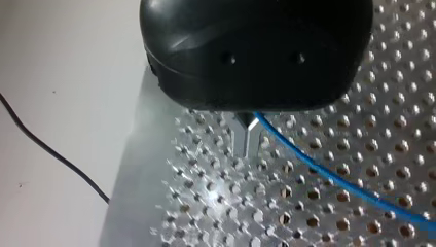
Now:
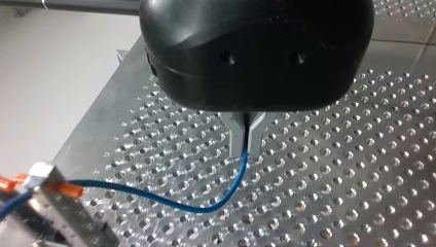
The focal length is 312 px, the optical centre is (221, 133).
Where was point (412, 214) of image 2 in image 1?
out of view
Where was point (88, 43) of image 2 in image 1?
out of view
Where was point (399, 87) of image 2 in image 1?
out of view
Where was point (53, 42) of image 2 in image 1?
out of view
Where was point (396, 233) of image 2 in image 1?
out of view
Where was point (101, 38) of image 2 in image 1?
out of view
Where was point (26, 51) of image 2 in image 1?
out of view
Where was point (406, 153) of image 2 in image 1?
out of view
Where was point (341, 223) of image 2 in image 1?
out of view
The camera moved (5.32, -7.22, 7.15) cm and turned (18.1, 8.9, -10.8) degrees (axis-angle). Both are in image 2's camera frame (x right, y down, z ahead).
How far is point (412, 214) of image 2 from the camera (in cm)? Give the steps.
Match in image 1: out of view, so can't triangulate
Depth by eye ≈ 24.8 cm
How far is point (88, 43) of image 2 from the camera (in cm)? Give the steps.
Match in image 1: out of view, so can't triangulate
Depth by eye ≈ 167.9 cm
